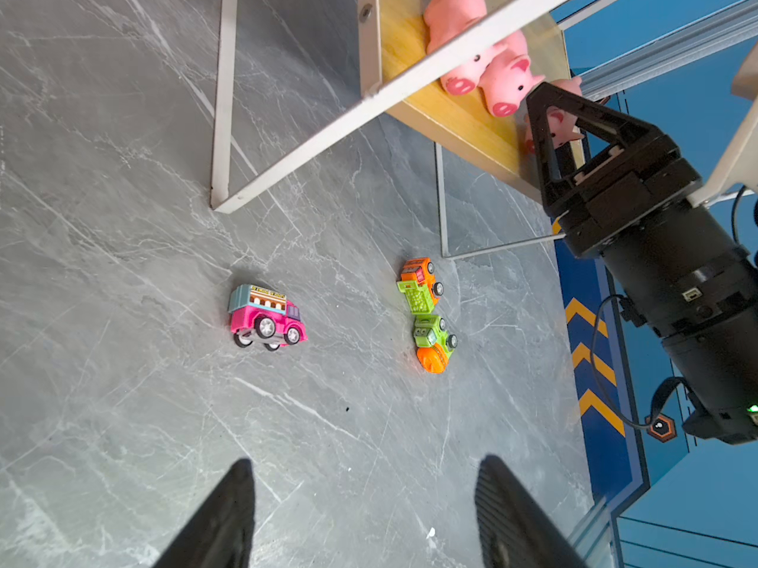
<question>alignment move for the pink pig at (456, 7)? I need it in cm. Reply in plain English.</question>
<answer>For the TCP to aim directly at the pink pig at (456, 7), the required in-plane correction is 4.3 centimetres right and 10.0 centimetres up.</answer>
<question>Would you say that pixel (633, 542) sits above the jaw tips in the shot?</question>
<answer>No.</answer>
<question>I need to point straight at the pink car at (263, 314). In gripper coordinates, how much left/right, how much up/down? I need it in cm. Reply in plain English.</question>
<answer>The sideways and vertical offset from the gripper's axis to the pink car at (263, 314) is 6.6 centimetres left and 6.1 centimetres down.</answer>
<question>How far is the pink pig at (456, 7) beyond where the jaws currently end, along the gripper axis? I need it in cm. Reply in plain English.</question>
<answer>The gripper's remaining advance to be level with the pink pig at (456, 7) is 15.2 centimetres.</answer>
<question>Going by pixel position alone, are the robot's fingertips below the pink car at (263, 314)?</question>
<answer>Yes.</answer>
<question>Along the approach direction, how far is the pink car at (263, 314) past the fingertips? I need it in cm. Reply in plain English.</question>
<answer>The forward offset of the pink car at (263, 314) from the gripper's fingertips along the gripper's axis is 15.2 centimetres.</answer>
